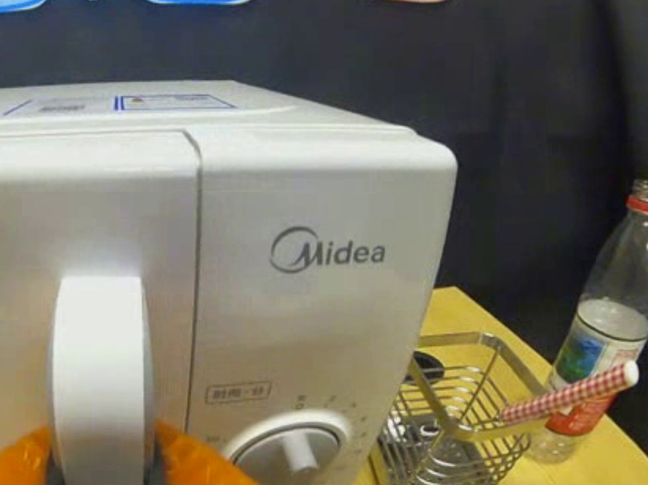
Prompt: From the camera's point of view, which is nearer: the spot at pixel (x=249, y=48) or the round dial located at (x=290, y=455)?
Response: The round dial located at (x=290, y=455) is closer to the camera.

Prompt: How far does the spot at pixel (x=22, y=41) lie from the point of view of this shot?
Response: Approximately 18 inches.

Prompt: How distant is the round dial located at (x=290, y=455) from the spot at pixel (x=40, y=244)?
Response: Close to 4 inches.

